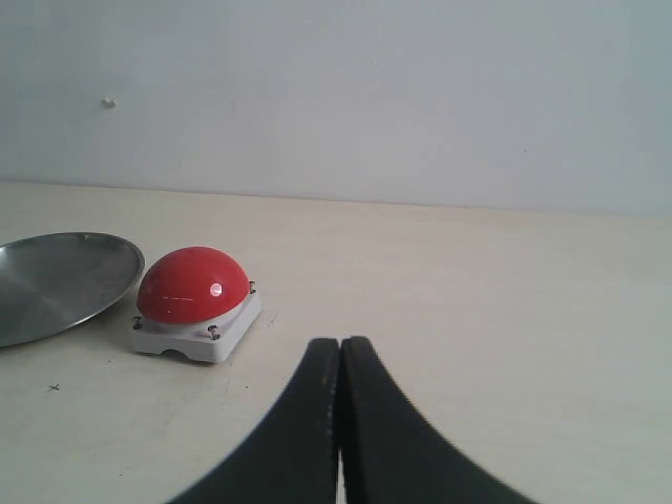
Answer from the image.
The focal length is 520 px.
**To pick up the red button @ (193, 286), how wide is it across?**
My estimate is 10 centimeters.

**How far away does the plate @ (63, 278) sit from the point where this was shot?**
Looks like 54 centimeters.

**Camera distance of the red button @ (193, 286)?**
I'd say 41 centimeters.

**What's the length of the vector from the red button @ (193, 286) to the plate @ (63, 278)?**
My estimate is 21 centimeters.

